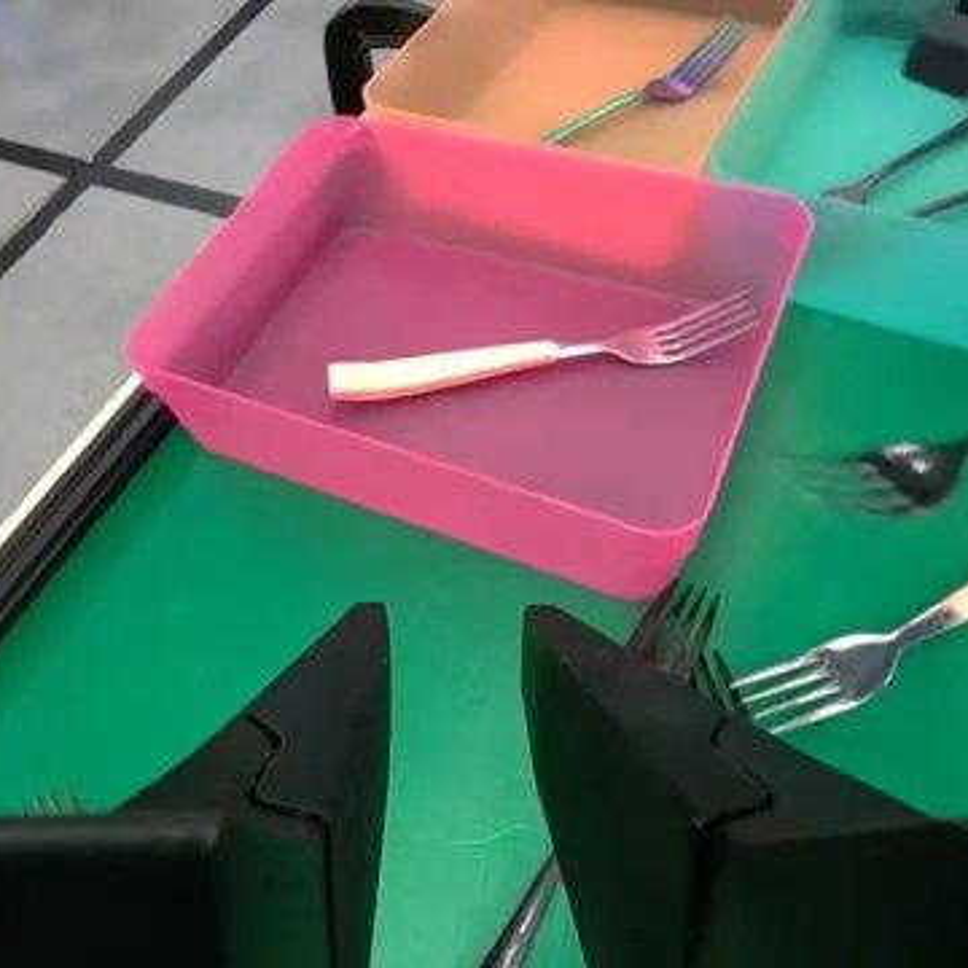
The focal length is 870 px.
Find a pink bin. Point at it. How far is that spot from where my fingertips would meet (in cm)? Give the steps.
Where the fingertips would meet: pixel (455, 645), depth ≈ 11.0 cm
Pink bin: pixel (423, 240), depth ≈ 48.7 cm
Ahead = object depth - fingertip depth = 48.7 - 11.0 = 37.7 cm
Right of the fingertips ≈ 1.7 cm
Down from the fingertips ≈ -16.0 cm
Straight-line distance = sqrt(ahead^2 + right^2 + down^2) = sqrt(37.7^2 + 1.7^2 + (-16.0)^2) = 41.0 cm
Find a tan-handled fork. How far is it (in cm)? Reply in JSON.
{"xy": [834, 676], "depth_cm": 32.2}
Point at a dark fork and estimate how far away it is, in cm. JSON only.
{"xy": [673, 630], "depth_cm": 34.0}
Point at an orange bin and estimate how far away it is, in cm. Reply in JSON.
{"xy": [512, 65], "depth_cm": 57.8}
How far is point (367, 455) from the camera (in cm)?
34.5
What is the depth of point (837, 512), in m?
0.360
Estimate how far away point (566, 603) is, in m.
0.355
